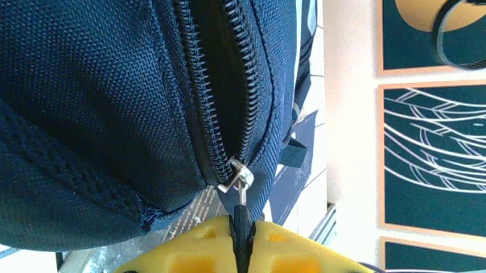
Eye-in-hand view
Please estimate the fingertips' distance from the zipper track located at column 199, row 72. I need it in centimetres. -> 5.0 centimeters
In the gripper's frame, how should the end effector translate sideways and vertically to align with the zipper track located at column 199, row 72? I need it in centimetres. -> 1.0 centimeters to the left and 4.8 centimeters up
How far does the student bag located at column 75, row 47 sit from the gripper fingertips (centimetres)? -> 6.7 centimeters
